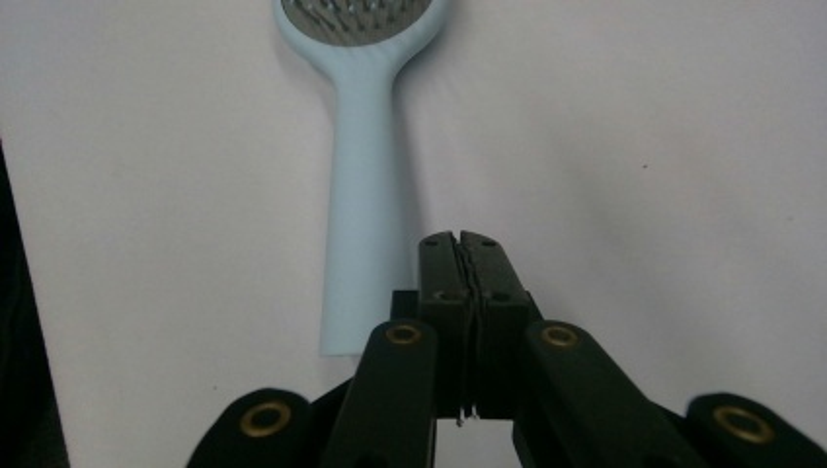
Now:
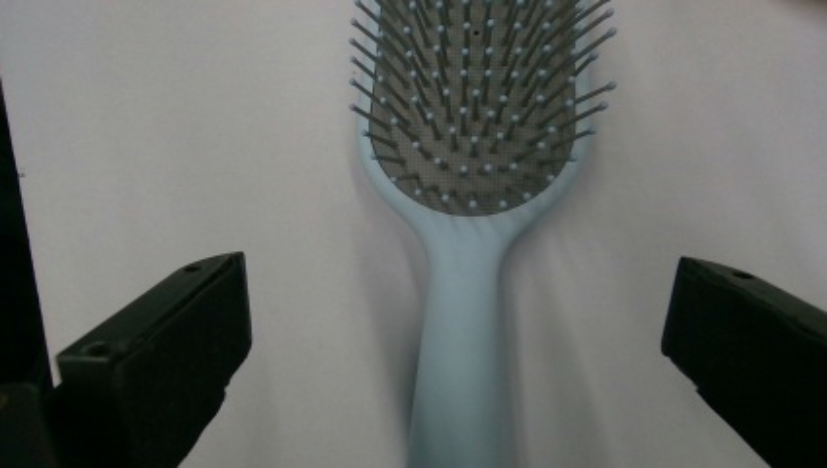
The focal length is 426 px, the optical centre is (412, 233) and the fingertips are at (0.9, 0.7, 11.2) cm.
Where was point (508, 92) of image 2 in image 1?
out of view
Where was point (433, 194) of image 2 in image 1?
[332, 33]
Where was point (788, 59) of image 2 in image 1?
out of view
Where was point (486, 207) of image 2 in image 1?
[374, 38]
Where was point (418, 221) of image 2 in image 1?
[322, 58]
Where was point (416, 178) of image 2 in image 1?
[317, 22]
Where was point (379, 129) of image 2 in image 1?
out of view
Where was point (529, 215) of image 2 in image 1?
[409, 40]
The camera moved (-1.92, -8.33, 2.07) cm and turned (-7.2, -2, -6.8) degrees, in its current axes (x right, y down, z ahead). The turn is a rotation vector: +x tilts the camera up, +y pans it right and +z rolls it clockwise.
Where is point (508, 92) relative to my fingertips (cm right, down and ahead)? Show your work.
Match in image 1: out of view, so can't triangulate
Depth by eye ≈ 12.3 cm
Right of the camera = (x − centre x) × depth / focal length = (508 − 412) × 12.3 / 426 = 2.8 cm
Down from the camera = (y − centre y) × depth / focal length = (92 − 233) × 12.3 / 426 = -4.1 cm
From the fingertips = (right, down, depth) − fingertips = (2.8, -4.1, 12.3) − (0.9, 0.7, 11.2) = (1.9, -4.8, 1.1) cm
Between the fingers? no
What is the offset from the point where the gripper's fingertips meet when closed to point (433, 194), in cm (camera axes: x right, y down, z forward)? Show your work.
Match in image 1: (332, 33)
Lens distortion: small
With the camera's turn undone = (332, 33) rotated by (7.2, 2, 6.8) degrees = (371, -43)
Disparity in y = -43 − 194 = -237 px
Pixels from centre = -43 − 233 = -276 px
Depth = (focal length × move down − pixels from centre × move ahead) / disparity = (426 × (-8.33) − (-276) × 2.07) / (-237) = (-3548.58 − (-571.32)) / (-237) = -2977.26 / (-237) = 12.6 cm
Right of the camera = (x − centre x) × depth / focal length = (433 − 412) × 12.6 / 426 = 0.6 cm
Down from the camera = (y − centre y) × depth / focal length = (194 − 233) × 12.6 / 426 = -1.2 cm
From the fingertips = (right, down, depth) − fingertips = (0.6, -1.2, 12.6) − (0.9, 0.7, 11.2) = (-0.3, -1.9, 1.4) cm
Between the fingers? no
